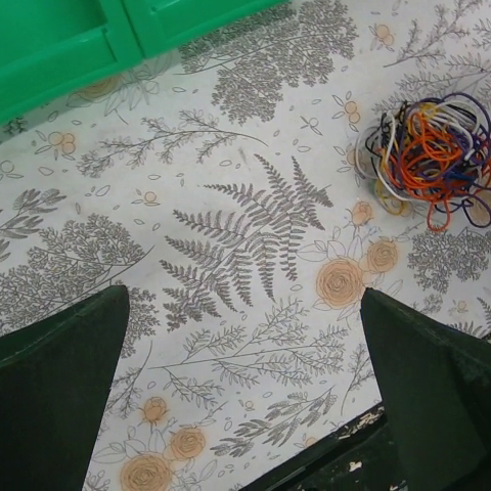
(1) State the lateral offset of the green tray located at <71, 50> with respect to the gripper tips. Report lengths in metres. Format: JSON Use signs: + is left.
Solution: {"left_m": 0.098}
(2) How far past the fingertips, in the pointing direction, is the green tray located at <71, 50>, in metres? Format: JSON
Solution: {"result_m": 0.143}
